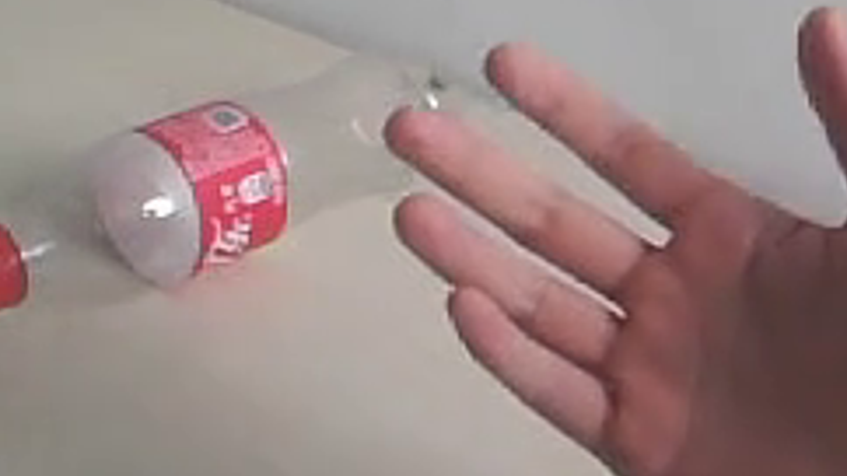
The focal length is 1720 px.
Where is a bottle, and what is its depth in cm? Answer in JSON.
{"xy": [187, 190], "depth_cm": 62.6}
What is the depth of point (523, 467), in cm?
60.0
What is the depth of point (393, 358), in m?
0.642
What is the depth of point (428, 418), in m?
0.615
